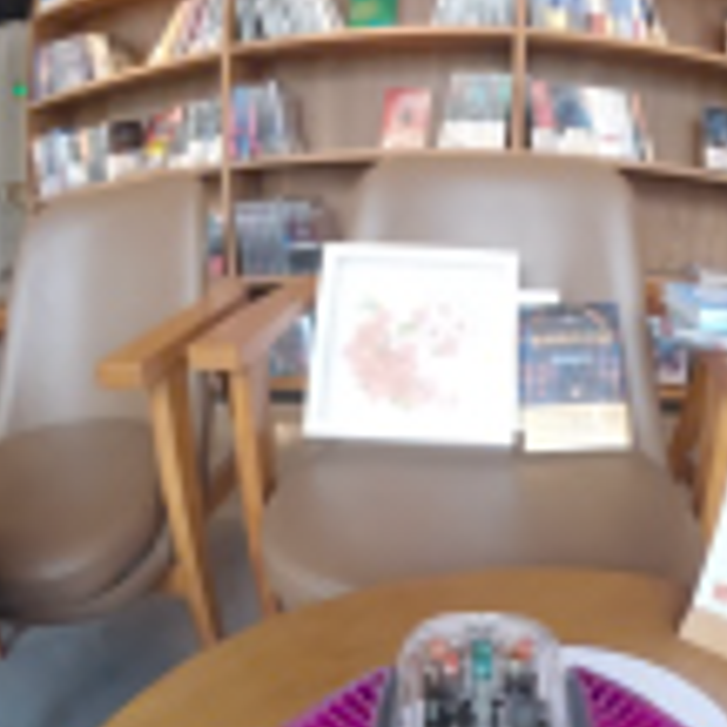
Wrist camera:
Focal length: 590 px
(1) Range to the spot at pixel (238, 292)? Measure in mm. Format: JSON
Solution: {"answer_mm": 909}
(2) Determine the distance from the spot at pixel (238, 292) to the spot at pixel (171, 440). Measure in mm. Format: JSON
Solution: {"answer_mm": 282}
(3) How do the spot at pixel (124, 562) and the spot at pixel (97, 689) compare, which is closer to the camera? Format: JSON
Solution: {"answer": "spot at pixel (124, 562)"}
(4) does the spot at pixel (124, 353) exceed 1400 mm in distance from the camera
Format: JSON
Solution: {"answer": false}
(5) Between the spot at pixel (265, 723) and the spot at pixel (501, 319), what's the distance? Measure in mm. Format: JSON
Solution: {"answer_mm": 660}
